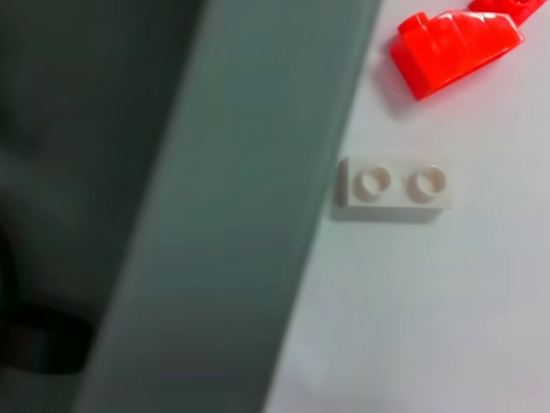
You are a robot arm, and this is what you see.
> In the actual world, the red block at x=438, y=50 is how far from the white block at x=374, y=183? [cm]
4.4
> How wide do my fingers need to spread to hold the red block at x=438, y=50? [cm]
1.9
> depth of the red block at x=438, y=50
[cm]
18.7
> How long is the white block at x=374, y=183 physically? [cm]
3.2
> what is distance of the white block at x=374, y=183 to the camera
[cm]
18.6
